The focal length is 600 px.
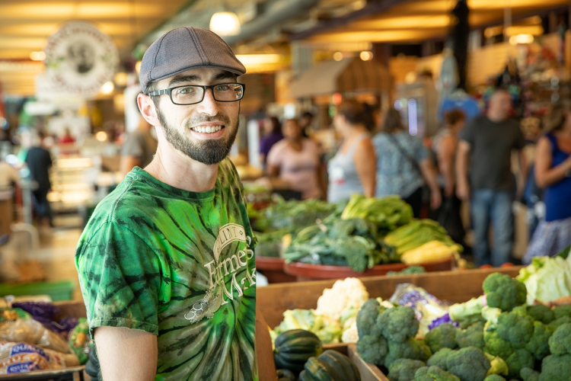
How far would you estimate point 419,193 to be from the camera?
653 centimetres

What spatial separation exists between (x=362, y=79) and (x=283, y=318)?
21.9ft

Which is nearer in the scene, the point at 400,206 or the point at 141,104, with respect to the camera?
the point at 141,104

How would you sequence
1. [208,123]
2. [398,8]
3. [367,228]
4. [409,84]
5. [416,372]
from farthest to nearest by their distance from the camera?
[409,84], [398,8], [367,228], [416,372], [208,123]

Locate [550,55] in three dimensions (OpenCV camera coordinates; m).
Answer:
(4.01, -2.05, 9.16)

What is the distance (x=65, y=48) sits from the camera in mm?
8266

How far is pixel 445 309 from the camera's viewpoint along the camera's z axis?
2.76m

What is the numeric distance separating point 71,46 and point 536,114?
21.7ft

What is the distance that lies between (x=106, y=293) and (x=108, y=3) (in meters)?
11.8

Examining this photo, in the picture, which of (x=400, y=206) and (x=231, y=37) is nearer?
(x=400, y=206)

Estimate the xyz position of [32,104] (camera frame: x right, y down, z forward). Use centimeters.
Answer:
(-1246, -425, 2970)

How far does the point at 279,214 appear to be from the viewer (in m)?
4.99

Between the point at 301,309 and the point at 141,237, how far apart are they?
5.61 ft

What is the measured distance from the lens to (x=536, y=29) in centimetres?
1248

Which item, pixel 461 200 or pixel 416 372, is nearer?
pixel 416 372

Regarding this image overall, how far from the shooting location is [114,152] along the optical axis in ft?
50.5

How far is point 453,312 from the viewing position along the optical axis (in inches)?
103

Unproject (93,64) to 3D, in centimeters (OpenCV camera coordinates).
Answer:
(-267, -175, 838)

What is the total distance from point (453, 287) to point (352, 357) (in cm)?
109

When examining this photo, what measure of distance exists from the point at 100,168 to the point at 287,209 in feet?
26.9

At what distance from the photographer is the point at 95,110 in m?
35.9

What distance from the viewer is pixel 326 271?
354 centimetres

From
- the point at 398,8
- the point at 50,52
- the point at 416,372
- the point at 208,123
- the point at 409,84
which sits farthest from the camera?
the point at 409,84
